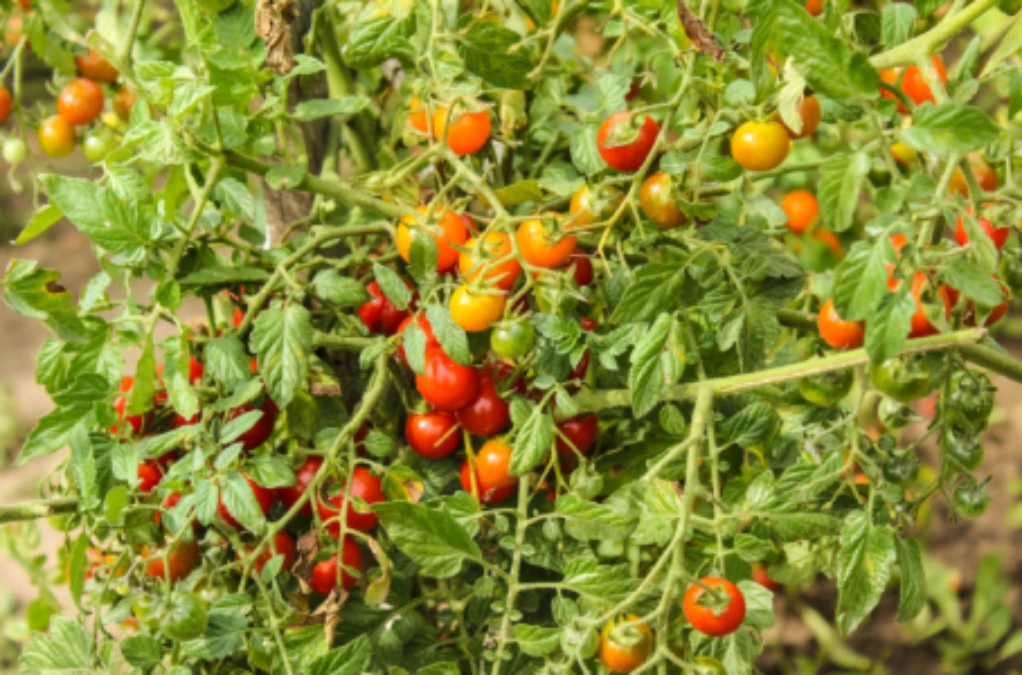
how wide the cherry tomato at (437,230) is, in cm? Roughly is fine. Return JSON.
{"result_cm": 3}
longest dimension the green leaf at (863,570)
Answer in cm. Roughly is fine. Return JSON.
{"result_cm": 5}
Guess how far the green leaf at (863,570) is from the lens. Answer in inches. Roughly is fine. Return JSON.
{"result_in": 23}
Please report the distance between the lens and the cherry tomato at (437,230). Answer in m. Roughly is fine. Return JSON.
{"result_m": 0.62}
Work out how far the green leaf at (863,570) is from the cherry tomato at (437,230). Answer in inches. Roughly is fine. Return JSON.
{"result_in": 9}
